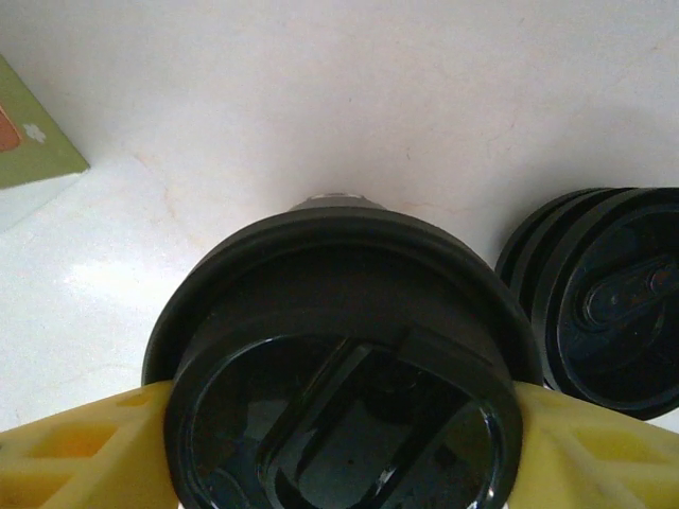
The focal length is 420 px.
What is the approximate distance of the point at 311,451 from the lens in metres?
0.079

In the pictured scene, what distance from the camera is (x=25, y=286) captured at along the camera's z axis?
7.81 inches

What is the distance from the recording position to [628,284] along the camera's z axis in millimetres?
164

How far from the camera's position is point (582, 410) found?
3.03 inches

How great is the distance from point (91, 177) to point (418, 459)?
0.580 feet

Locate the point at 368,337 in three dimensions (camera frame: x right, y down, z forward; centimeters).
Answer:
(0.5, 1.4, 6.9)

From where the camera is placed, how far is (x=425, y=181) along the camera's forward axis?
18.4cm

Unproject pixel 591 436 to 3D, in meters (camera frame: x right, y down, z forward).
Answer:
(0.044, 0.031, 0.071)

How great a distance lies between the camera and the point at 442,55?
168 millimetres

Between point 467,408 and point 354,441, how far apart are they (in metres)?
0.022

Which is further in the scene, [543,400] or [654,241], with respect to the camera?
[654,241]

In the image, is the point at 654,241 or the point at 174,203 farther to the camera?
the point at 174,203

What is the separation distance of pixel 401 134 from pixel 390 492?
138 mm

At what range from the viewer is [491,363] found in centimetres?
7.2

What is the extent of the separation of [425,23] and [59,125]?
15.8cm

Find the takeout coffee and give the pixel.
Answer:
(340,415)

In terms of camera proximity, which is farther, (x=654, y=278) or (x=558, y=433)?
(x=654, y=278)

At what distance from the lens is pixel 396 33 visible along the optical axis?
165mm
